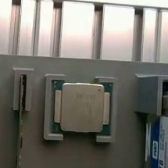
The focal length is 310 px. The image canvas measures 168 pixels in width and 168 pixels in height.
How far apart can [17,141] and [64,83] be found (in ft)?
0.225

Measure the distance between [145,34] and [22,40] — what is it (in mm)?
120

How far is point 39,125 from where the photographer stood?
28.1 cm

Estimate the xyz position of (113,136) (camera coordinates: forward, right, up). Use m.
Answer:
(0.287, 0.025, -0.047)

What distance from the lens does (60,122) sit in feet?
0.898

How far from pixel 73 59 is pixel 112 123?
0.068m

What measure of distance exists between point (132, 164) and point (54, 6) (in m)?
0.167

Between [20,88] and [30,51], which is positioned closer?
[20,88]

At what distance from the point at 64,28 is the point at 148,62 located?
86 mm

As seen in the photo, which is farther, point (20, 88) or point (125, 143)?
point (125, 143)

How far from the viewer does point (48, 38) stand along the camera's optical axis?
29.5 cm

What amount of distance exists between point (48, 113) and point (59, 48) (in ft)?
0.211

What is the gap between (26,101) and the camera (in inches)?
10.14

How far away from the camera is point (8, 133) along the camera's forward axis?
27.5 centimetres

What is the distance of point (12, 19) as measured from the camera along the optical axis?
29.0cm

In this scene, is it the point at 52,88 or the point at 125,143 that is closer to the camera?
the point at 52,88

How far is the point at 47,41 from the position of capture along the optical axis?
0.294m

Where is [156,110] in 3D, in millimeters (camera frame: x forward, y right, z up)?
(269, 58, -22)

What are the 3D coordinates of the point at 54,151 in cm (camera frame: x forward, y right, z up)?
(28.4, -2.8, -6.2)

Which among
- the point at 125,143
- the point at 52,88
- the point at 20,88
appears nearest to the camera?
the point at 20,88

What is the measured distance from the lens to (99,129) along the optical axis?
0.281 meters

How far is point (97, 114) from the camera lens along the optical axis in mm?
281

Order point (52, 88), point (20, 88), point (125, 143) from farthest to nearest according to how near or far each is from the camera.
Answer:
point (125, 143) → point (52, 88) → point (20, 88)
